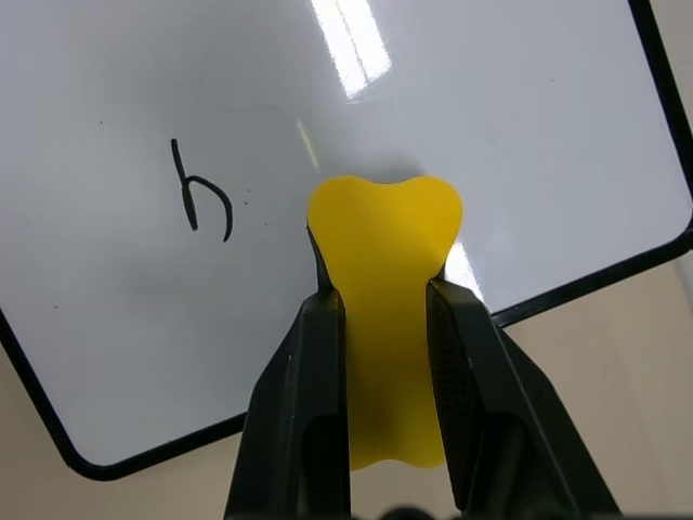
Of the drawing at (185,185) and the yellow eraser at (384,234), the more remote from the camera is the drawing.
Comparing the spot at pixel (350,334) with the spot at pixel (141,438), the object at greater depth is the spot at pixel (141,438).
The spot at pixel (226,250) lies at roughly 11.6 cm from the camera.
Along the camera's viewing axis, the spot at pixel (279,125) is 11.0 cm out.
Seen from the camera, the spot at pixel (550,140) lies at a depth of 10.6 cm.
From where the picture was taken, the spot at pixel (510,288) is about 11.1 cm away.
